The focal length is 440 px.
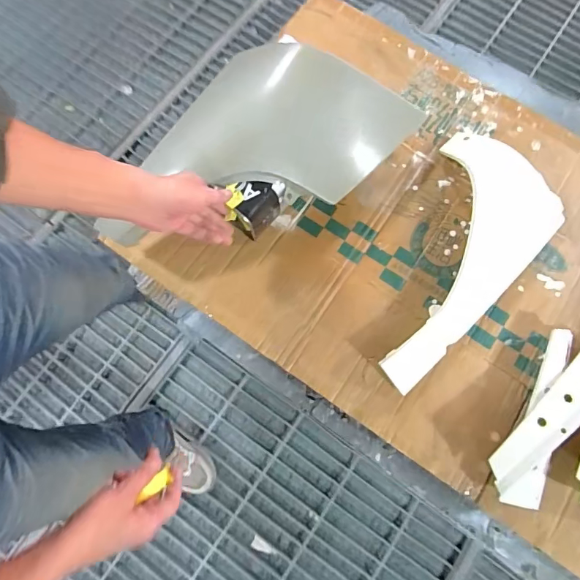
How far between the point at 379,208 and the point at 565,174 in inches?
12.38

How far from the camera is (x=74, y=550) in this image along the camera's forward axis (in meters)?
0.432

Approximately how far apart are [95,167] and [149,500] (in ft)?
1.159

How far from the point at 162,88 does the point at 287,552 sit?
145.0 cm

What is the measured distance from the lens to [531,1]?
147.3 cm

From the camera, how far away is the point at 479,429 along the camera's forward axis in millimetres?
612

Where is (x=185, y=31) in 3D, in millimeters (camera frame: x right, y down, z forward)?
(-371, -921, 1542)

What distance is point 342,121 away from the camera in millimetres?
635

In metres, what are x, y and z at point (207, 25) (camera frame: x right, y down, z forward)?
(-0.295, -0.946, 1.542)

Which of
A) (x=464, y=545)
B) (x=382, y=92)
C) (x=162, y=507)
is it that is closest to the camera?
(x=162, y=507)

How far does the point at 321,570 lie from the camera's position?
113.3 centimetres

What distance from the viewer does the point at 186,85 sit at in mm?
1453

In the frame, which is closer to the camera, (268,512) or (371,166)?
(371,166)

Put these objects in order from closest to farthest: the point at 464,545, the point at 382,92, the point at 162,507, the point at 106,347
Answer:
the point at 162,507
the point at 382,92
the point at 464,545
the point at 106,347

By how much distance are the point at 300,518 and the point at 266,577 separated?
155 mm

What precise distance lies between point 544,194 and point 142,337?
3.496 feet

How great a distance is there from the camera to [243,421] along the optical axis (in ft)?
4.011

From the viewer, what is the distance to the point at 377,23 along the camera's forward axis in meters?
0.751

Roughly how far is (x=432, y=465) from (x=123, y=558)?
94.8cm

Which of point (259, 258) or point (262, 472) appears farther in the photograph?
point (262, 472)

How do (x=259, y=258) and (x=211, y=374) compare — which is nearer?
(x=259, y=258)

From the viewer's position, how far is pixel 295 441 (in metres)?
1.204

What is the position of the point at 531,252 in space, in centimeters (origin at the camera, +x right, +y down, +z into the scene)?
(36.3, -5.6, 63.8)
